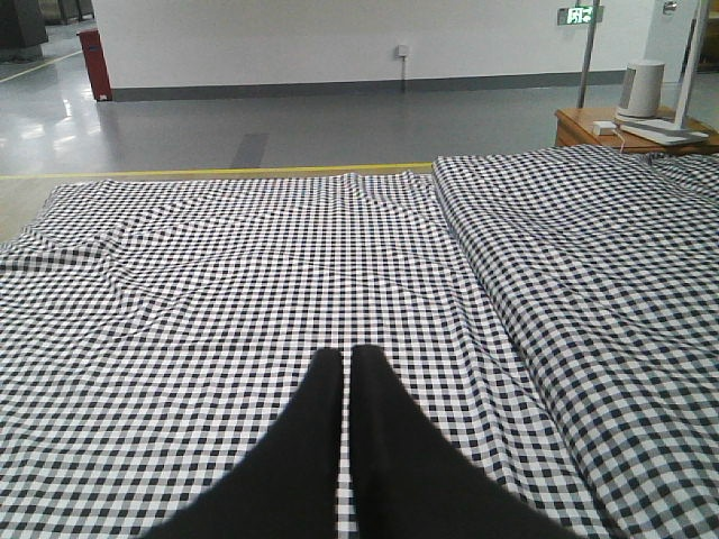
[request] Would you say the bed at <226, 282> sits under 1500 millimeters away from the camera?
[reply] yes
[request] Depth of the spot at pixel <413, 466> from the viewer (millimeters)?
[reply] roughly 74 millimeters
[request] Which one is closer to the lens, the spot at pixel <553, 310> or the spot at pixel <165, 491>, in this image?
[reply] the spot at pixel <165, 491>
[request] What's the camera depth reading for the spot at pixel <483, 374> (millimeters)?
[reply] roughly 779 millimeters
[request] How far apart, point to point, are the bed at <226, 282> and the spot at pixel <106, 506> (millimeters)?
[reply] roughly 474 millimeters
